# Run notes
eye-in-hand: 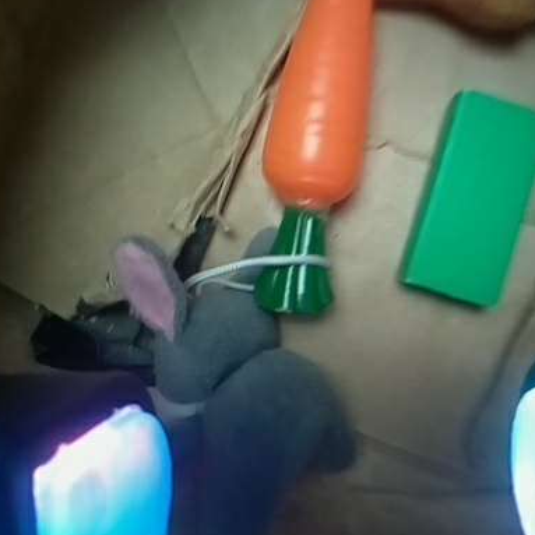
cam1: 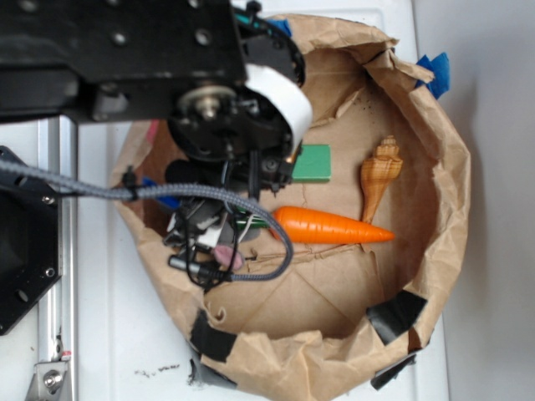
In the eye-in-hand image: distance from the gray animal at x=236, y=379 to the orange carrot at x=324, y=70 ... 3.5 inches
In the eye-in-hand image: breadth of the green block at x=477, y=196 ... 1.2 inches
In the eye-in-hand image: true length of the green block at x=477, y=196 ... 2.4 inches
